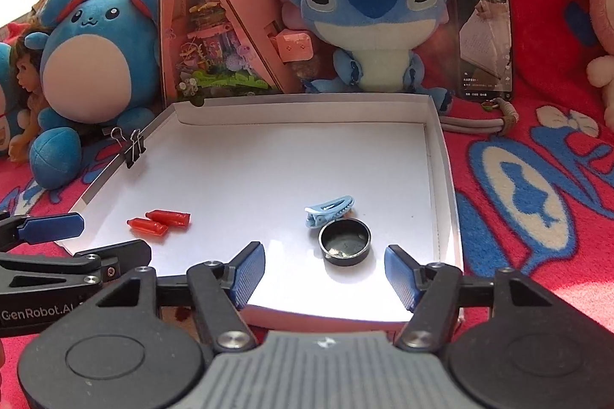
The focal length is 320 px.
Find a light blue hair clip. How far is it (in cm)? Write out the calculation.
Pixel: (329, 209)
Opposite edges: (306, 219), (353, 205)
Apparent span = sqrt((353 - 306)^2 + (219 - 205)^2) = 49 px
Real span: about 3.5 cm
Distance from the camera = focal length * real span / apparent span = 320 * 3.5 / 49 = 22.9 cm
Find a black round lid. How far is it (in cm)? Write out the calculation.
Pixel: (344, 239)
Opposite edges: (320, 248), (371, 237)
Apparent span = sqrt((371 - 320)^2 + (248 - 237)^2) = 52 px
Real span: about 3.4 cm
Distance from the camera = focal length * real span / apparent span = 320 * 3.4 / 52 = 20.9 cm
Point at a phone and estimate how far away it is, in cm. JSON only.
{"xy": [484, 36], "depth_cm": 32.8}
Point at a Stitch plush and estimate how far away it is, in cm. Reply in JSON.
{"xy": [370, 16], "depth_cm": 26.3}
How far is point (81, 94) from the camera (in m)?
0.307
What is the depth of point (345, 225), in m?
0.214
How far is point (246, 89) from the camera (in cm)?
34.5
